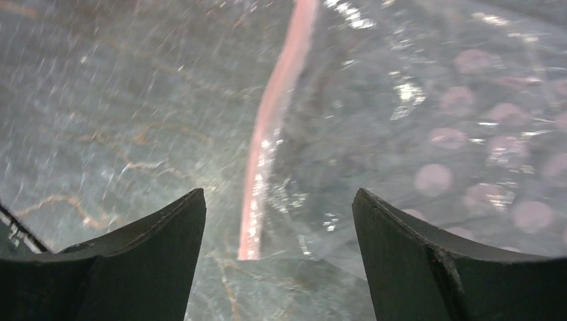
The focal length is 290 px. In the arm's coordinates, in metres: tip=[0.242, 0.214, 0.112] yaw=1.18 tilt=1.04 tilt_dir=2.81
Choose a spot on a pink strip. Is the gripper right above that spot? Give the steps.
Pink strip: pixel (288, 68)
Going straight down, the gripper lands at: (293, 198)
Error right in the image ~ -0.003 m
Error up in the image ~ 0.119 m
Image right, in the arm's axes = (cos(yaw), sin(yaw)) = (cos(1.18), sin(1.18)) = (0.381, 0.925)
Image up, in the arm's axes = (-sin(yaw), cos(yaw)) = (-0.925, 0.381)
Move = error right * image right + error up * image up = -0.003 * (0.381, 0.925) + 0.119 * (-0.925, 0.381) = (-0.111, 0.043) m
Target = tip + move = (0.242, 0.214) + (-0.111, 0.043) = (0.131, 0.257) m
Length of the move = sqrt((-0.111)**2 + 0.043**2) = 0.119 m
Lined up (within 0.02 m)? 0.119 >= 0.02, so no
